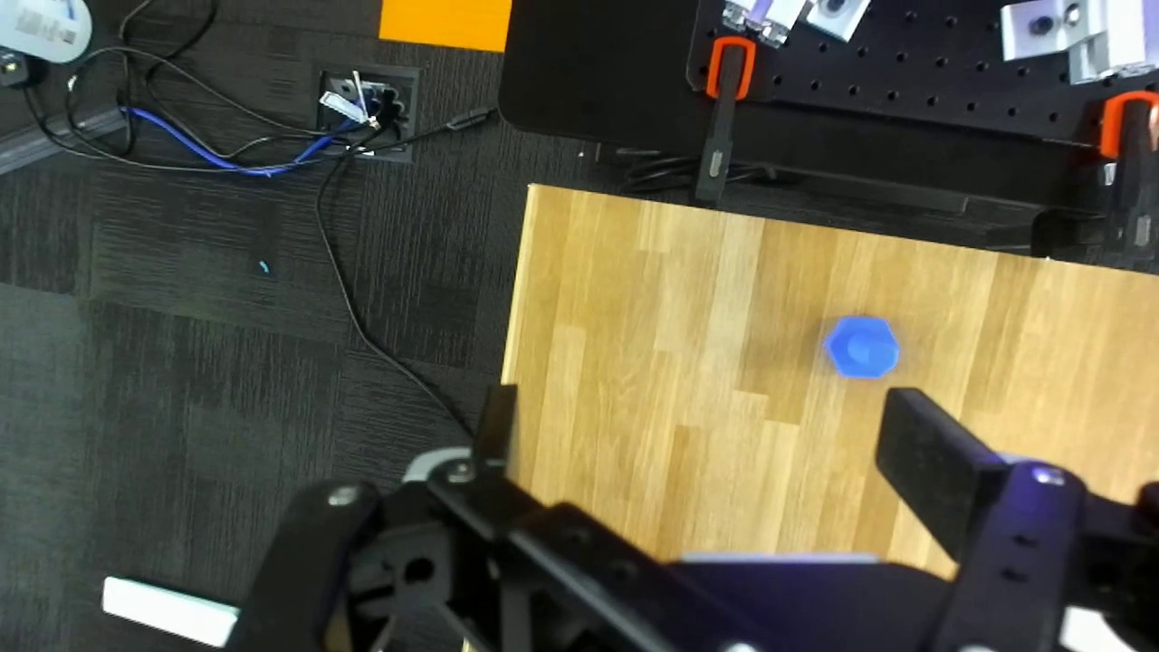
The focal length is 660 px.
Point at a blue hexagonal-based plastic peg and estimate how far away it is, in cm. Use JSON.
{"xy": [863, 347], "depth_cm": 46.8}
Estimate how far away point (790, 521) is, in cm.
52.6
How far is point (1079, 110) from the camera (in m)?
0.440
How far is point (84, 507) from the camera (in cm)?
152.5
